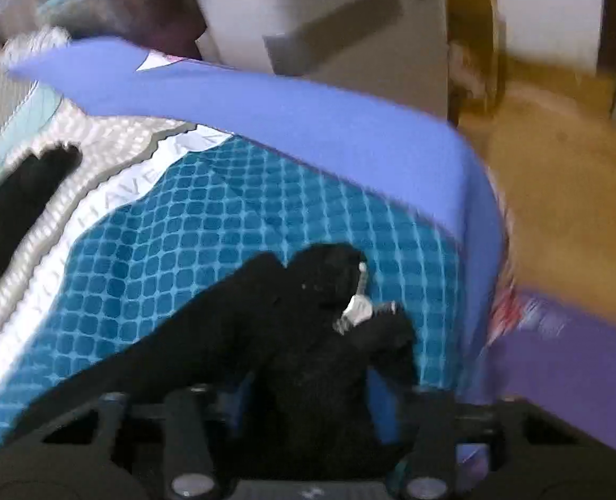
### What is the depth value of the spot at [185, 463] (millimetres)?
59 millimetres

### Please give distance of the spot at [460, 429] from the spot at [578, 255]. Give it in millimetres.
864 millimetres

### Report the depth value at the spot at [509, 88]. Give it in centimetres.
109.3 centimetres

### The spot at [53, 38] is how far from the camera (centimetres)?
48.0 centimetres

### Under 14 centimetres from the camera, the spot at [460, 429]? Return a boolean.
true

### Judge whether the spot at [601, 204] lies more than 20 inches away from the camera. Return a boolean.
true

